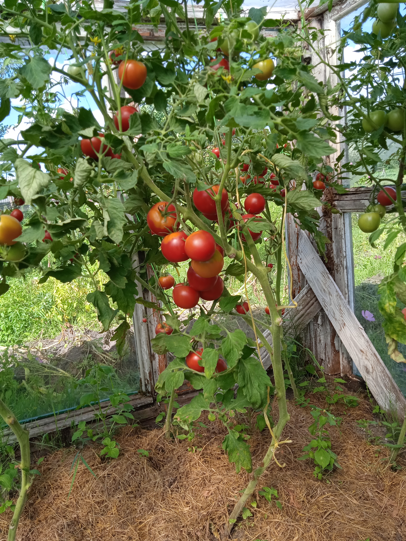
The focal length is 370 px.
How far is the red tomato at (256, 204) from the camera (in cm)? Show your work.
Opposite edges: (244, 203), (265, 203)
Real size ≈ 6.0 cm
Size in the image = 265 - 244 = 21 px
Depth = focal length × real size / size in the image = 370 × 6.0 / 21 = 105.7 cm
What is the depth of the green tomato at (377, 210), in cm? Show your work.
Opposite edges: (367, 206), (385, 215)
Real size ≈ 6.2 cm
Size in the image = √((385 - 367)² + (215 - 206)²) = 20 px
Depth = focal length × real size / size in the image = 370 × 6.2 / 20 = 114.7 cm
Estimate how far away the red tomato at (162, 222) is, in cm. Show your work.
Opposite edges: (162, 201), (162, 236)
Real size ≈ 8.4 cm
Size in the image = 236 - 201 = 35 px
Depth = focal length × real size / size in the image = 370 × 8.4 / 35 = 88.8 cm
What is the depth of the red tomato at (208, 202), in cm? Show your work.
Opposite edges: (193, 200), (228, 200)
Real size ≈ 8.2 cm
Size in the image = 228 - 193 = 35 px
Depth = focal length × real size / size in the image = 370 × 8.2 / 35 = 86.7 cm
